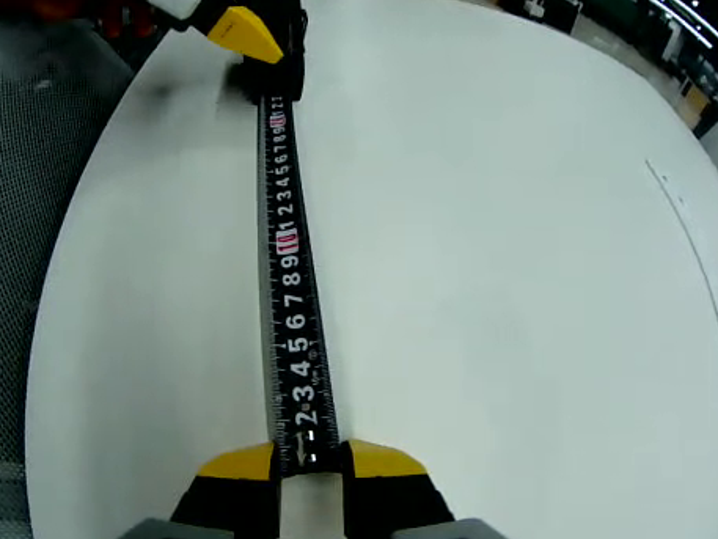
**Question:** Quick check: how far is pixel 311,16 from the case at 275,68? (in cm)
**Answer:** 23

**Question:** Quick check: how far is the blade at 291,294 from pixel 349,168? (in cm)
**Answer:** 9

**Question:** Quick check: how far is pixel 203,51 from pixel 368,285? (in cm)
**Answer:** 32

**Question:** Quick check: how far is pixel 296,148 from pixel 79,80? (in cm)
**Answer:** 25

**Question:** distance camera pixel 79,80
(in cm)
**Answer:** 19

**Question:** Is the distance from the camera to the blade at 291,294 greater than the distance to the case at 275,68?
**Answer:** no

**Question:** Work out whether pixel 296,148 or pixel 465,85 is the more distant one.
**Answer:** pixel 465,85

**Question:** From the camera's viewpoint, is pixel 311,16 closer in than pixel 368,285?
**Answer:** no

